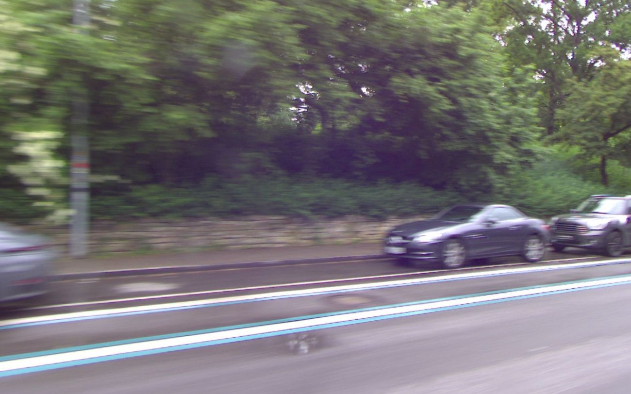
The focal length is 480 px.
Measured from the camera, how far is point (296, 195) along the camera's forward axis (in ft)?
41.4

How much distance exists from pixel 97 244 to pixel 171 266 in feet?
7.89

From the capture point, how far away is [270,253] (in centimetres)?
1019

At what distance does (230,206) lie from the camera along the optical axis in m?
11.9

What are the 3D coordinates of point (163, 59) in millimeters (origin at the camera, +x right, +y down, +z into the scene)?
(-3279, -2859, 10388)

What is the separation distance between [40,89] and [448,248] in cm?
880

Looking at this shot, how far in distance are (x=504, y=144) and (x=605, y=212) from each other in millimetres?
3803

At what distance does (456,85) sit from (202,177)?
7.10 meters

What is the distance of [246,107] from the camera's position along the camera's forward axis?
12.8m

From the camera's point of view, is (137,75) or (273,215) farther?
(273,215)

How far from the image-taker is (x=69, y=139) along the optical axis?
950 centimetres

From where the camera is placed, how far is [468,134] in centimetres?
1473

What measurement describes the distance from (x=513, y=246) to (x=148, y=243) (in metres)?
8.15

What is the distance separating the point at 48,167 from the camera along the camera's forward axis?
324 inches

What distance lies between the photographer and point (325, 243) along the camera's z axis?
40.3 ft

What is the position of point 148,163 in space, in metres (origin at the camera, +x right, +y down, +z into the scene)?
(-4.53, -0.88, 13.10)

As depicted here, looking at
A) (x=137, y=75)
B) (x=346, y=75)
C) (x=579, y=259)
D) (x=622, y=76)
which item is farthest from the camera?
(x=622, y=76)

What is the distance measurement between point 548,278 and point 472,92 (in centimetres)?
661

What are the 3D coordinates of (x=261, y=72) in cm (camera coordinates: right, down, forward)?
(-116, -256, 1016)

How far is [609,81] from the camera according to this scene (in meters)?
18.9

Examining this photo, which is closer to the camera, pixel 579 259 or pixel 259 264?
pixel 259 264

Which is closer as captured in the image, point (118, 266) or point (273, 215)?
point (118, 266)

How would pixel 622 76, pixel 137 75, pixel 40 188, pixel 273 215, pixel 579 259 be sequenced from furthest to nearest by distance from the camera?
pixel 622 76 → pixel 273 215 → pixel 579 259 → pixel 137 75 → pixel 40 188
